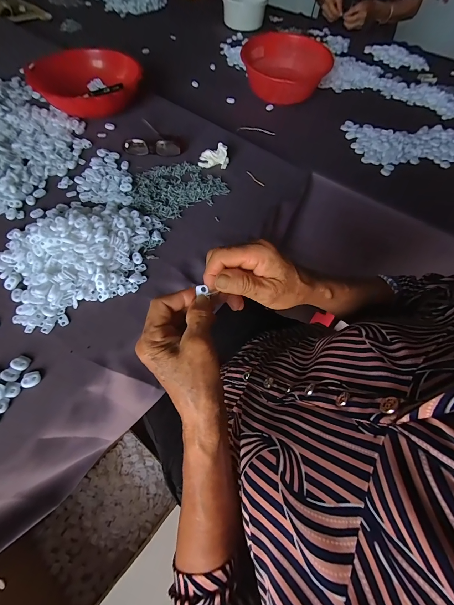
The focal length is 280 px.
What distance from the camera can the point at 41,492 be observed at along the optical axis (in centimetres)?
39.2

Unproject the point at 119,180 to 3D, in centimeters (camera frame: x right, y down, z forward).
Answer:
(-21.1, -23.9, 54.3)

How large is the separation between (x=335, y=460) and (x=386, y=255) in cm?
58.9

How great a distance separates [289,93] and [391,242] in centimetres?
48.8

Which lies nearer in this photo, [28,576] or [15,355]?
[15,355]

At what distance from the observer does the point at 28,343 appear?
0.382m

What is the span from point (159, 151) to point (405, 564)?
2.337 ft

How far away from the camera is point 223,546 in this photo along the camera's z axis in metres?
0.220

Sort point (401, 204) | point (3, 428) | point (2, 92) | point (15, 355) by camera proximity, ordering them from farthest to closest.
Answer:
point (401, 204) > point (2, 92) > point (15, 355) > point (3, 428)

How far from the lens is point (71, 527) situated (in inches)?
27.25

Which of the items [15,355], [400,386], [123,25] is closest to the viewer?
[400,386]

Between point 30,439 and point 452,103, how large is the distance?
123.8 centimetres

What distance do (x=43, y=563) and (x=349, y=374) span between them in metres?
0.876

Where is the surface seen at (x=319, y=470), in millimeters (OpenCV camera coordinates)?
(59, 107, 177)

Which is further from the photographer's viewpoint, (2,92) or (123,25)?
(123,25)

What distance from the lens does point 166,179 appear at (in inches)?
22.27

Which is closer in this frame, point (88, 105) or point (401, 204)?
point (88, 105)

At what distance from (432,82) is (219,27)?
0.752 m

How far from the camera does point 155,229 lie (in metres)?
0.496

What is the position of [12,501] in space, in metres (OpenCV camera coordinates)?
(-0.279, 0.258, 0.358)

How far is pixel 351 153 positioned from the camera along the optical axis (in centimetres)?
68.0

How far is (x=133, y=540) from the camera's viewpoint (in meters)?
0.662

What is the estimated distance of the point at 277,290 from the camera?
253mm
